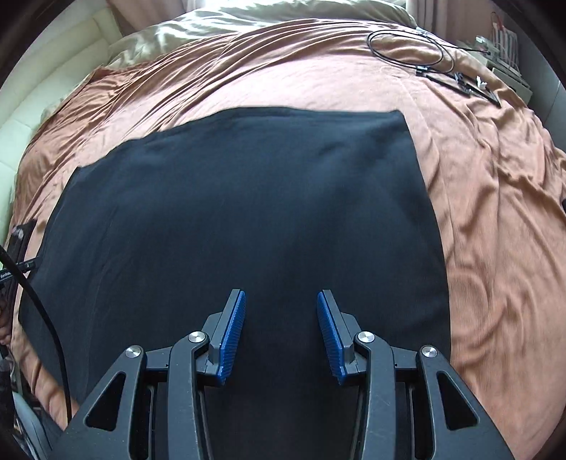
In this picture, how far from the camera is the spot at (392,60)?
Around 32.7 centimeters.
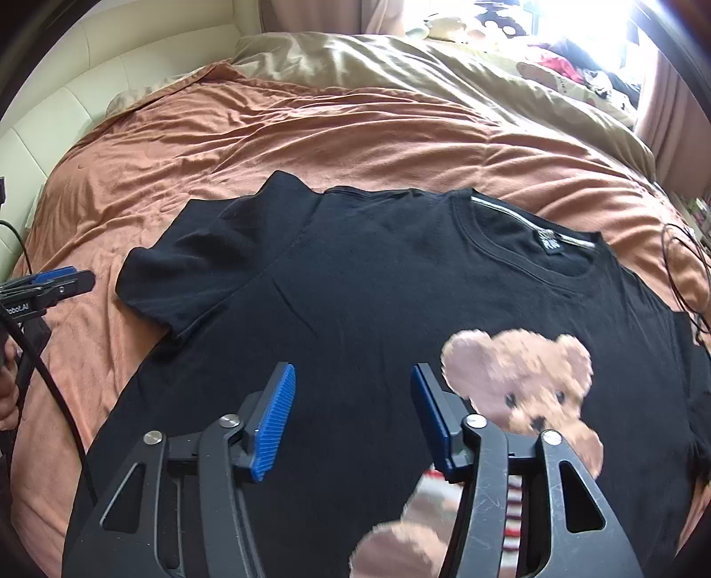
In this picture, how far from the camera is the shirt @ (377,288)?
Around 24.1 centimeters.
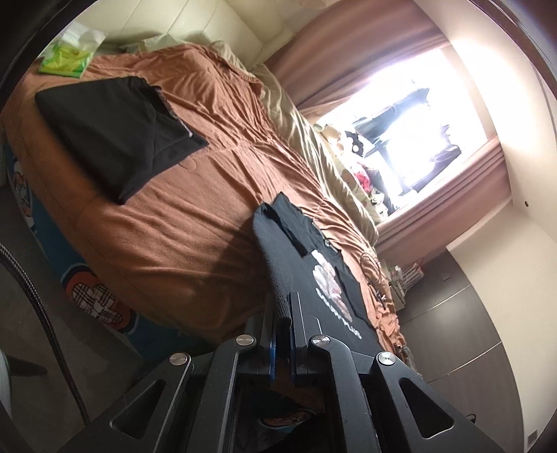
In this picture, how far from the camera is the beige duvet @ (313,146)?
Around 127.0 centimeters.
